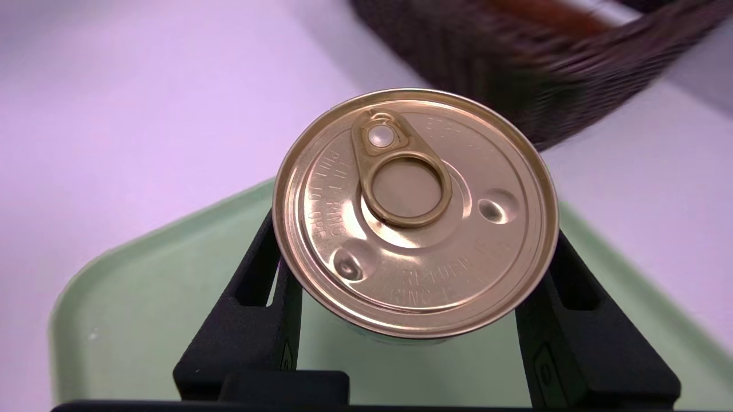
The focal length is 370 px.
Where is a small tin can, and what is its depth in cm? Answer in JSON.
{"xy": [416, 201], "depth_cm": 8.8}
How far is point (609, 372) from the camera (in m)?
0.068
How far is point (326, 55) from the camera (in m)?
0.328
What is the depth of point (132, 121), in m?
0.288
